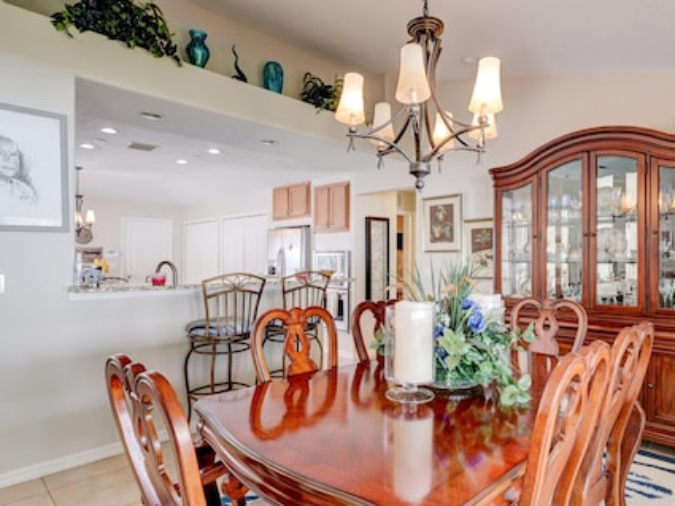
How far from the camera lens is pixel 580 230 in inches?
123

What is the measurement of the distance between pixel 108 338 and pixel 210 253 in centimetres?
594

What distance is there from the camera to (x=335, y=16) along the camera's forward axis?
334cm

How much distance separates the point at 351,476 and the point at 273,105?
3142 mm

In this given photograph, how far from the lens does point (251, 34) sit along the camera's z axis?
374 centimetres

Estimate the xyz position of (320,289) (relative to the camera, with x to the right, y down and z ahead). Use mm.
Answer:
(-131, 306, 3786)

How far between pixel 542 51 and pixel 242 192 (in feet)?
18.4

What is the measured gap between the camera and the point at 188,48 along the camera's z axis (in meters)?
3.28

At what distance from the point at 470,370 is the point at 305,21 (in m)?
2.95

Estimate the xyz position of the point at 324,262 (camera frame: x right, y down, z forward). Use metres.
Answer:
(-0.14, 0.13, 6.00)

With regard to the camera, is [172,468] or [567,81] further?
[567,81]

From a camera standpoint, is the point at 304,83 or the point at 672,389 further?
the point at 304,83

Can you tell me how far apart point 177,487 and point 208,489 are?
0.47 meters

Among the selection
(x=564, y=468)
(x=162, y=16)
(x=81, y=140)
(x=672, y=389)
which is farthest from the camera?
(x=81, y=140)

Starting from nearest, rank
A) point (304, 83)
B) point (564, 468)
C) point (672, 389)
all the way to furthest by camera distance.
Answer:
point (564, 468) → point (672, 389) → point (304, 83)

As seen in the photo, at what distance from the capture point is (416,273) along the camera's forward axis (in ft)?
6.13

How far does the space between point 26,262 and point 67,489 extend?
1.26 m

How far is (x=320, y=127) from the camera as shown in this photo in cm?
396

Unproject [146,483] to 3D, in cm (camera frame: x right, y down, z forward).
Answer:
(-46, 57, 115)

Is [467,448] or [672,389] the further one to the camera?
[672,389]

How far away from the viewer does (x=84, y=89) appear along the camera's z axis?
2939 mm

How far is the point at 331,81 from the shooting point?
14.1 feet

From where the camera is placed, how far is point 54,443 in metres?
2.82
